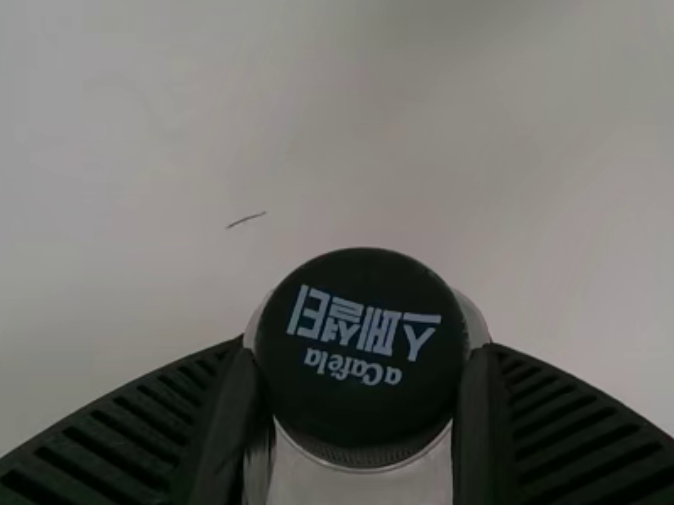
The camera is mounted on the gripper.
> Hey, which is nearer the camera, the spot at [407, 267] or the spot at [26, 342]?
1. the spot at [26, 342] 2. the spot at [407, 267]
2
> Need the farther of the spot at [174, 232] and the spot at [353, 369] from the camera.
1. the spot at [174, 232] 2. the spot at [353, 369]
1
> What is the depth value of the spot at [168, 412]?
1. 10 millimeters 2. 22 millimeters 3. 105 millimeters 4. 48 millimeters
3
